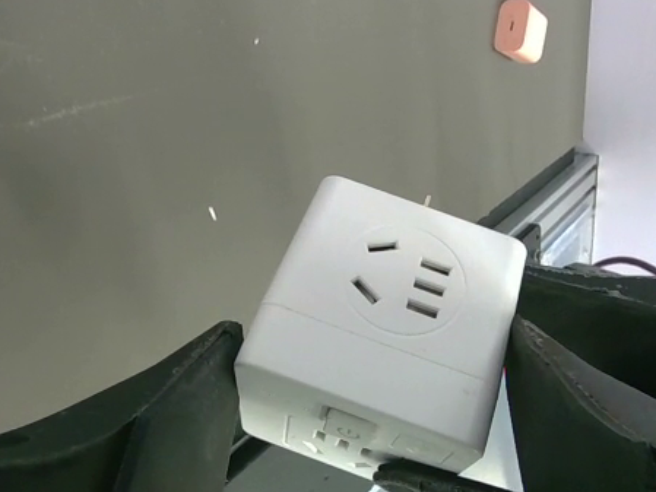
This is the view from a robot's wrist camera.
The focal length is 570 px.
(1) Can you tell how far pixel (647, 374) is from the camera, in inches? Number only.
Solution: 7
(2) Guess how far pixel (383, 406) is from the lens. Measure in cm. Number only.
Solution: 12
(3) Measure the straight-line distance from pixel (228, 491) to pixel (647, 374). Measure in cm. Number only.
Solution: 26
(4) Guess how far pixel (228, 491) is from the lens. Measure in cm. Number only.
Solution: 34
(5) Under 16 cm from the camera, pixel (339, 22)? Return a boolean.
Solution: False
